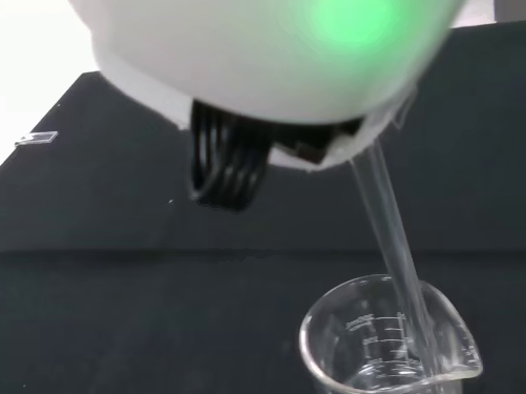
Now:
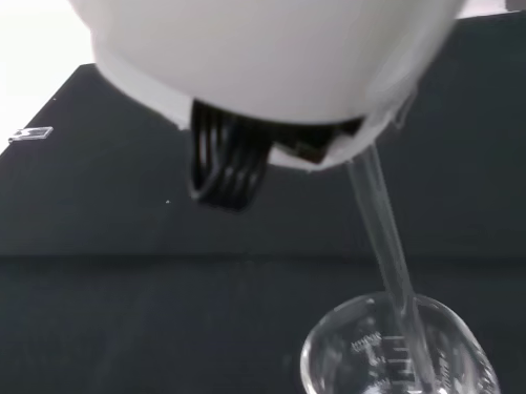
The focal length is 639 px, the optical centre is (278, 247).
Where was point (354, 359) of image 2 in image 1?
[350, 339]
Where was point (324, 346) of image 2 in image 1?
[323, 324]
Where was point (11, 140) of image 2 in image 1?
[17, 144]
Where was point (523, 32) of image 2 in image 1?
[507, 40]
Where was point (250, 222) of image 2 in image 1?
[250, 219]
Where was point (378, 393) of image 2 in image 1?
[372, 372]
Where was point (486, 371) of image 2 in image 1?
[470, 344]
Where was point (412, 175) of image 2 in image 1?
[403, 175]
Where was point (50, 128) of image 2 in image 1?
[56, 133]
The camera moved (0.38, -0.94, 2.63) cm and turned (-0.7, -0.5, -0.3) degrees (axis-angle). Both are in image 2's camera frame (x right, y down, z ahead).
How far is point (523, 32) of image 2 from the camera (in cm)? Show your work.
Match in image 1: (507, 40)
Lens distortion: small
Without the rotation = (507, 40) rotated by (0.7, 0.5, 0.3) degrees = (515, 32)
Shift in x = 515 - 523 = -8 px, too small to triangulate
Depth by eye: about 59.5 cm
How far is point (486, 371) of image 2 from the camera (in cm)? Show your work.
Match in image 1: (470, 344)
Lens distortion: small
Without the rotation = (470, 344) rotated by (0.7, 0.5, 0.3) degrees = (475, 337)
Shift in y = 337 - 371 = -34 px
Pixels from centre = 337 - 247 = 90 px
Depth = (focal length * move down - pixels from centre * move ahead) / shift = (639 * (-0.94) - 90 * 2.63) / (-34) = (-600.66 - 236.7) / (-34) = -837.36 / (-34) = 24.6 cm
